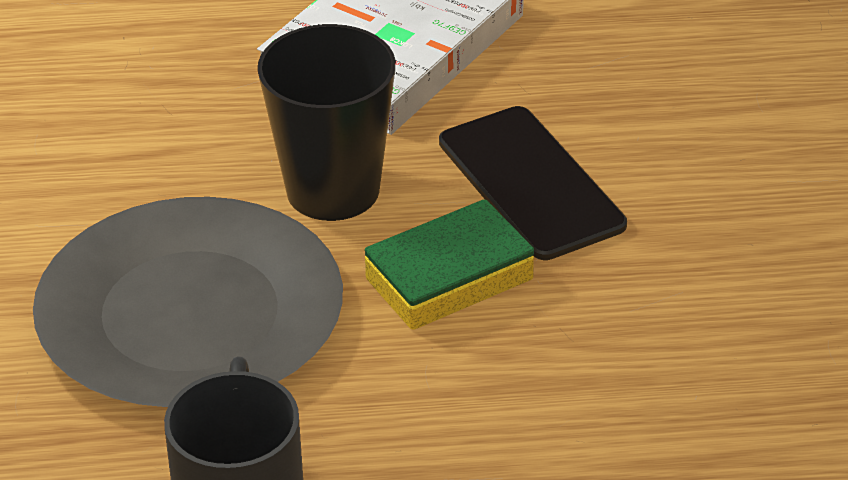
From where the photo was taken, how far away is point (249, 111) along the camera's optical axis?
172.3 cm

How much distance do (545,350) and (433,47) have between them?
295 millimetres

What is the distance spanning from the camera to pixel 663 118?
171.1 cm

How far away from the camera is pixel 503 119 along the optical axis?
66.89 inches

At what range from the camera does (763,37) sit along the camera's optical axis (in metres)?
1.781

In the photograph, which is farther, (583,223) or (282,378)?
(583,223)

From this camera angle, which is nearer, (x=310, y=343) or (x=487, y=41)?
(x=310, y=343)

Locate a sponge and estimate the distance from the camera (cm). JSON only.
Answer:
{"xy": [449, 263], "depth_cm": 155.7}

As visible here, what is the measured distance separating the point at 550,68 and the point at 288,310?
0.318 meters

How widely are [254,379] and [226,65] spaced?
0.415m

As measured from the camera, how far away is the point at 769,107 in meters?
1.718

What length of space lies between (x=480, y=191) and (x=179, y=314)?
230 mm

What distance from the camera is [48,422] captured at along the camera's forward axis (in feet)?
4.900

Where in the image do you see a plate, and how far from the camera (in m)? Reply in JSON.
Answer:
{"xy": [186, 297], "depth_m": 1.571}

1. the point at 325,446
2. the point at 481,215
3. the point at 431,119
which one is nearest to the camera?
the point at 325,446

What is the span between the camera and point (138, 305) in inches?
61.67

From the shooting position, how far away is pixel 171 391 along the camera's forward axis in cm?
149.5

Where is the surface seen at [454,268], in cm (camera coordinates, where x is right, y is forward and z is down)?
(2.0, 155.4, 1.8)

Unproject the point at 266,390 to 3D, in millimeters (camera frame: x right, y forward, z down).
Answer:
(-92, 1410, 88)
